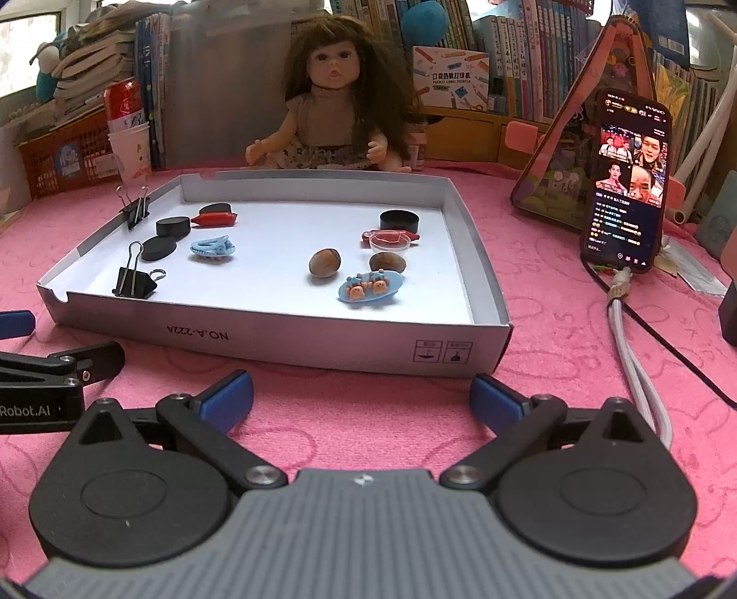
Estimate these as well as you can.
From the lens, the spot at pixel (x=402, y=298) is about twenty-two centimetres away.
The depth of the spot at pixel (x=393, y=218) is twenty-nine centimetres.
Along the camera's viewing axis, the spot at pixel (x=85, y=332) is seventeen centimetres out.
Of the spot at pixel (x=553, y=153) and the spot at pixel (x=212, y=44), the camera is closer to the spot at pixel (x=553, y=153).
Out of the spot at pixel (x=310, y=555) and the spot at pixel (x=237, y=219), closest to the camera is the spot at pixel (x=310, y=555).
